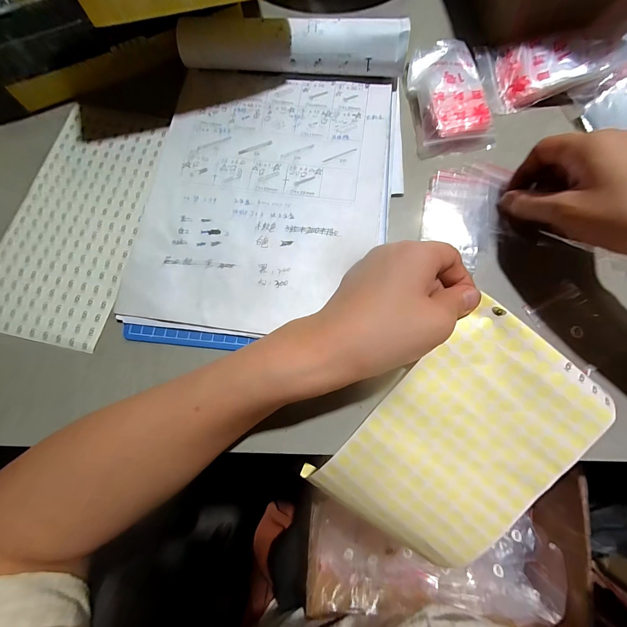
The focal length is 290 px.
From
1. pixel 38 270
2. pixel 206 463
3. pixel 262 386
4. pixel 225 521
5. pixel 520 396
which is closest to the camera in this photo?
pixel 262 386

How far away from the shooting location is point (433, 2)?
337mm

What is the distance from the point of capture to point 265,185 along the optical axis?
27.2 cm

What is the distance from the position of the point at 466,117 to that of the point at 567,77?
4.17 inches

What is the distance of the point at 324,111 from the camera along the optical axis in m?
0.285

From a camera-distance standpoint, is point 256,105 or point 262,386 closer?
point 262,386

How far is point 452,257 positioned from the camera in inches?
8.02

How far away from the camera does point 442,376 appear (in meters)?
0.213

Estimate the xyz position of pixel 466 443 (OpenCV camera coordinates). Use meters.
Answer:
(0.111, 0.094, 0.212)

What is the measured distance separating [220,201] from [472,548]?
0.341m

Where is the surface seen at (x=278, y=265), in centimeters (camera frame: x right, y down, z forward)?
(-3.0, -4.2, 25.4)

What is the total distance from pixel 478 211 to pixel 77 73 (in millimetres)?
403

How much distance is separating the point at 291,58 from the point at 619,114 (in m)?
0.315

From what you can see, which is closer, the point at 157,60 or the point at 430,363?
the point at 430,363

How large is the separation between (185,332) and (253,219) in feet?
0.377

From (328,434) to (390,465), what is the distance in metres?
0.050

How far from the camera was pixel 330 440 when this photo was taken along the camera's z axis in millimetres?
224

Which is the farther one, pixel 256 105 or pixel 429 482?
pixel 256 105

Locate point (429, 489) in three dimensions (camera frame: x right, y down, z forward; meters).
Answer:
(0.084, 0.127, 0.212)

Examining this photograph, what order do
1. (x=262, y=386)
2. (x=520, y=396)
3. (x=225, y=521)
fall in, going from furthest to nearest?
(x=225, y=521), (x=520, y=396), (x=262, y=386)

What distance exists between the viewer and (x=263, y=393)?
0.534 ft

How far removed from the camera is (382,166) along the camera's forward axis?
0.271m

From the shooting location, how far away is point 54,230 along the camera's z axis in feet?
0.894
